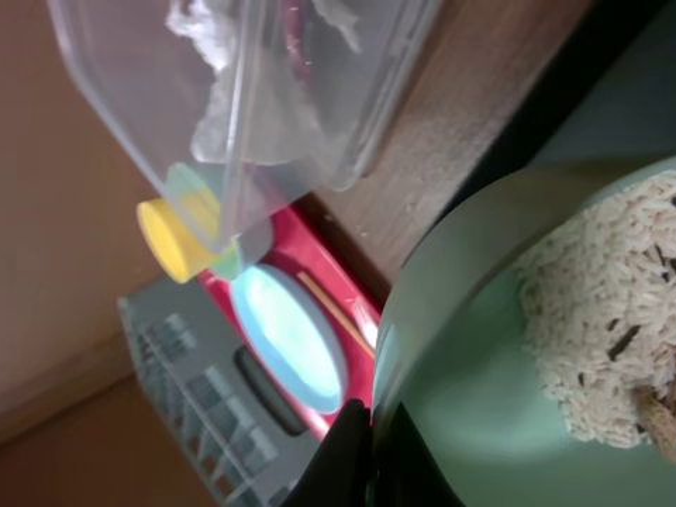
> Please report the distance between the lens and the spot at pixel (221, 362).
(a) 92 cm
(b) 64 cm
(b)
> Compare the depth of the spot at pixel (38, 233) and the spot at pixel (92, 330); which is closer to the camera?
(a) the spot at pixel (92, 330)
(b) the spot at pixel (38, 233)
(b)
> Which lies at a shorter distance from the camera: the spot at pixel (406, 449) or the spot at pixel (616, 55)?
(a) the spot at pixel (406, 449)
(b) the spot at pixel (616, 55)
(a)
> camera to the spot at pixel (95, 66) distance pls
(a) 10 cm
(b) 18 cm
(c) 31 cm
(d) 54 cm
(c)
